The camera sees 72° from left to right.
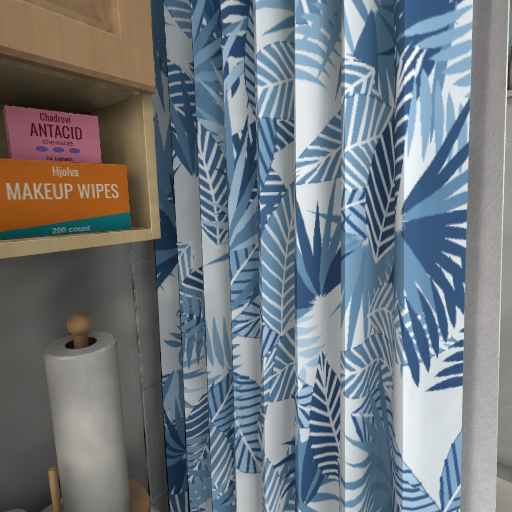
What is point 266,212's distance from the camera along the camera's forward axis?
1.559 ft

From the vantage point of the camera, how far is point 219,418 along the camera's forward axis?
1.981ft

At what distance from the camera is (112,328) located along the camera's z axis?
654mm

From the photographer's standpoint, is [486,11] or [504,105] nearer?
[504,105]

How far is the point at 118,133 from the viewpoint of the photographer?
1.640 ft

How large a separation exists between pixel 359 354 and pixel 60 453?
42.5 cm

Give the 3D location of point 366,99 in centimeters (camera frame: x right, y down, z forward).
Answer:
(12.5, -17.7, 39.6)

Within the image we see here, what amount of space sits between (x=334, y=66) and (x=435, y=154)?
0.578 ft

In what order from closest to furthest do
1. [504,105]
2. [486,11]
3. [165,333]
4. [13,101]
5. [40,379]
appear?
[504,105], [486,11], [13,101], [40,379], [165,333]

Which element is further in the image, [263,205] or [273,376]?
[273,376]

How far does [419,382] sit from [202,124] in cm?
45.2

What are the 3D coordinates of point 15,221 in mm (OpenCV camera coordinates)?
(-261, -37, 379)

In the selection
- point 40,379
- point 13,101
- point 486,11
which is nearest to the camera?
point 486,11

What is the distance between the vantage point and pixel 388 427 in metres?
0.474

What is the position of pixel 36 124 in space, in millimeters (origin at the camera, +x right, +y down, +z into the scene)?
(-248, -149, 395)

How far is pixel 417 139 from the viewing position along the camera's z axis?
1.177 feet

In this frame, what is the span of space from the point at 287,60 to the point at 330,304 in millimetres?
336

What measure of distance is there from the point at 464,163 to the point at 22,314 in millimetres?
633

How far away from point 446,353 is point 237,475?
1.280ft

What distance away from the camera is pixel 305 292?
45.8cm

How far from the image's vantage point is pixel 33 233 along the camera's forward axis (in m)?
0.392

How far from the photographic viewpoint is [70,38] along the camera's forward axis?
14.31 inches
